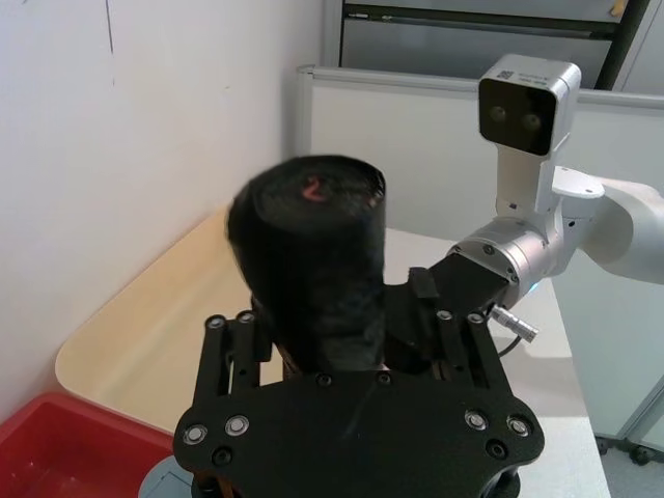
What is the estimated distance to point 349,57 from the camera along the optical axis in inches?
40.45

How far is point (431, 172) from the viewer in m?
0.86

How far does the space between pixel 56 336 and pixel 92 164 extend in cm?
16.5

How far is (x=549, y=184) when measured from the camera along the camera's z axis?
0.823 feet

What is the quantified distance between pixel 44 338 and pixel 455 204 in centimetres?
76.0

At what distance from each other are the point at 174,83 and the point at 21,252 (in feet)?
0.81

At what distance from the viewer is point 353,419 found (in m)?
0.11

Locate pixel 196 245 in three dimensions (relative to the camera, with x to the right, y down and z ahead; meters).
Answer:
(-0.190, -0.007, 0.578)

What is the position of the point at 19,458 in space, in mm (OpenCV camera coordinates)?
(-256, 171, 333)

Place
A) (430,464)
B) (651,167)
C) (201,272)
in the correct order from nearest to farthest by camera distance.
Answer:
(430,464) → (201,272) → (651,167)

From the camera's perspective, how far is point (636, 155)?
29.37 inches

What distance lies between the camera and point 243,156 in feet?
2.26

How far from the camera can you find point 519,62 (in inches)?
8.28

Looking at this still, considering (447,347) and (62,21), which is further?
(62,21)

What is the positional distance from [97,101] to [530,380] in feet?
1.96

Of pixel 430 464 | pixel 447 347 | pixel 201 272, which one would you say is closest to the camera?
pixel 430 464

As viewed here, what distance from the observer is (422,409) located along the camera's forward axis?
11.0 centimetres

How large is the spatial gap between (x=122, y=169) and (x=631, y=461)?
1.47m

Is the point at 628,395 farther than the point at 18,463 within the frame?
Yes

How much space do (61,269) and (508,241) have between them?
14.83 inches

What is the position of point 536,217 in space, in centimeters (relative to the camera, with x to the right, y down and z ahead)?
(13.9, -2.2, 27.3)

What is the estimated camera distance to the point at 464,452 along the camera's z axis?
0.10 meters
